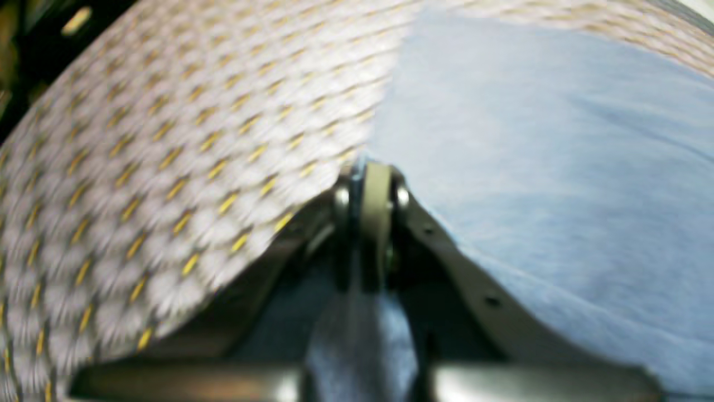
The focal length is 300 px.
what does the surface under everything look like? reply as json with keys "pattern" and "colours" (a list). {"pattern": "repeating scalloped, scale-like shapes", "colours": ["pale pinkish grey", "dark grey", "yellow"]}
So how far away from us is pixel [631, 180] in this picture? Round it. Approximately 8 inches
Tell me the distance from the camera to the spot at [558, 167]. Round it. Approximately 8 inches
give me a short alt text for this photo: dark gripper at a light blue cloth on a scalloped pattern
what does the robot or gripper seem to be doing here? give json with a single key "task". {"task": "handling a piece of fabric, maybe to fold or move it"}
